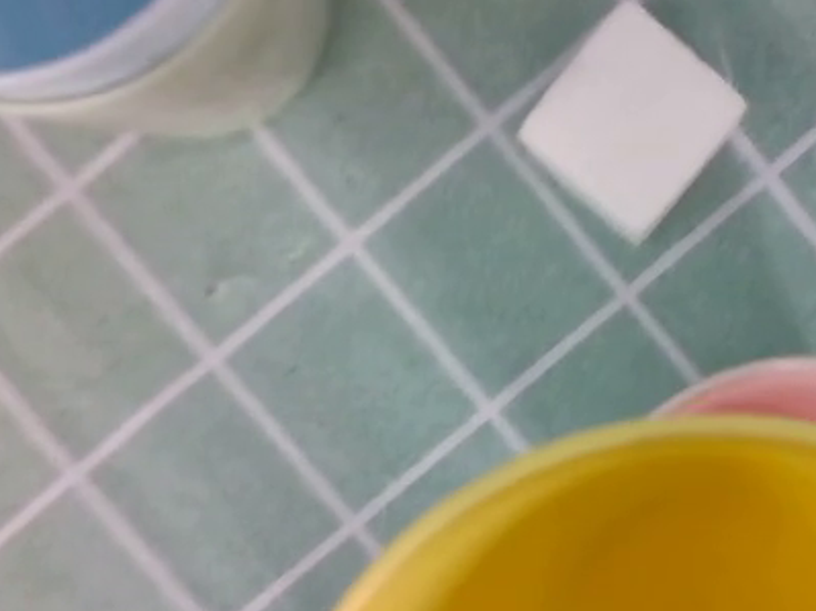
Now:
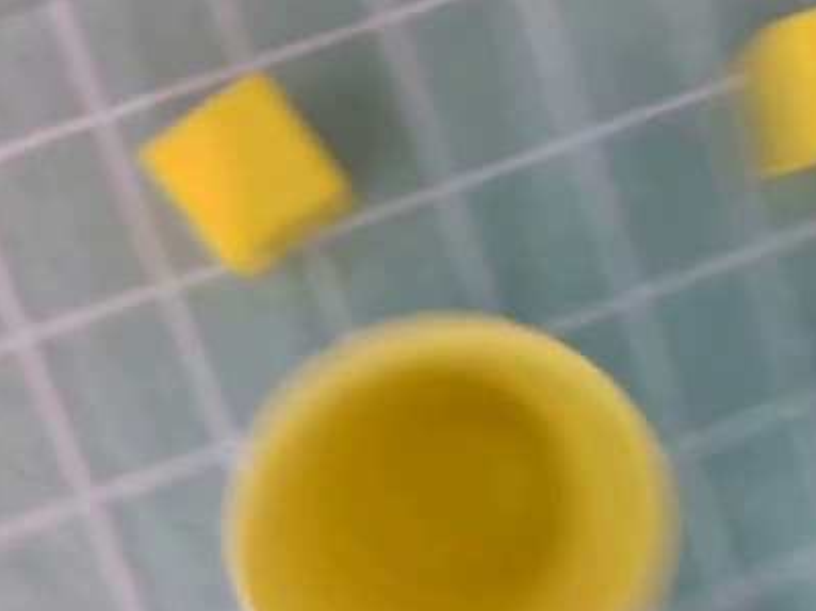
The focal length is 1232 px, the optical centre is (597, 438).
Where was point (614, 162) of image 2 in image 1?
out of view
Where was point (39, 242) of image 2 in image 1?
out of view
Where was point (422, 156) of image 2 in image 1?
out of view
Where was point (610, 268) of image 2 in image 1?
out of view
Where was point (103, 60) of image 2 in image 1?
out of view
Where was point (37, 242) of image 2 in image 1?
out of view
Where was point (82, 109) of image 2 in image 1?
out of view
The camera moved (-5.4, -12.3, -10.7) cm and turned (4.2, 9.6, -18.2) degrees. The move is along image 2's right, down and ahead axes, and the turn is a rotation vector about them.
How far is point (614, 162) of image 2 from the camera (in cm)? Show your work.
Match in image 1: out of view, so can't triangulate
Depth by eye ≈ 38.6 cm
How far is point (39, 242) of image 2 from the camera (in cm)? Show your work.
Match in image 1: out of view, so can't triangulate
Depth by eye ≈ 35.5 cm
